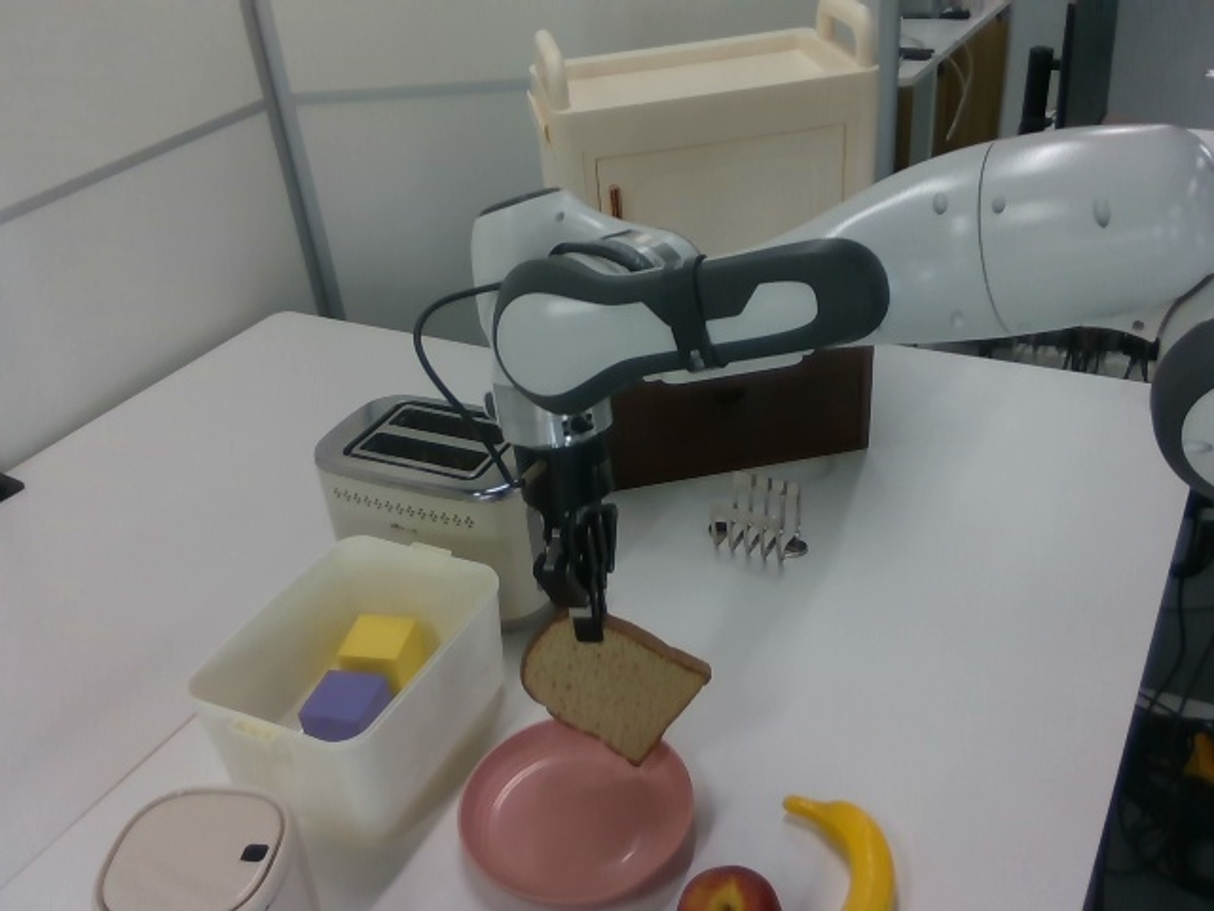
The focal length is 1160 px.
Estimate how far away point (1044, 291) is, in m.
0.611
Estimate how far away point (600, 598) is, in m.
0.947
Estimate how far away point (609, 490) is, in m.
0.894
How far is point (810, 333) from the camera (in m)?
0.649
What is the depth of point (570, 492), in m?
0.875
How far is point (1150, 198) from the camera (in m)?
0.573
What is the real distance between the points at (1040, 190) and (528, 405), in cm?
38.9
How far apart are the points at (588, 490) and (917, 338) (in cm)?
30.3
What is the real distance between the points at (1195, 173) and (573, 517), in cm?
48.7
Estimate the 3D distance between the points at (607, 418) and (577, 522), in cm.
8.7
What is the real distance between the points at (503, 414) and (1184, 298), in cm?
46.4
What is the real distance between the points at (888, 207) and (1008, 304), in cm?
8.4
